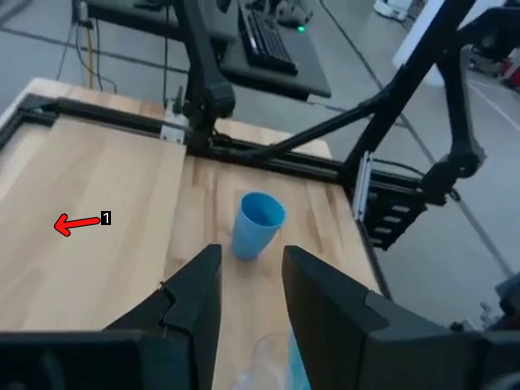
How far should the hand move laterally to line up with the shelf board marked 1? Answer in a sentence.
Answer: The sideways correction needed to align the end effector with the shelf board marked 1 is 190 mm to the left.
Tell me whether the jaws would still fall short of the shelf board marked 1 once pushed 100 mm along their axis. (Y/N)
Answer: Y.
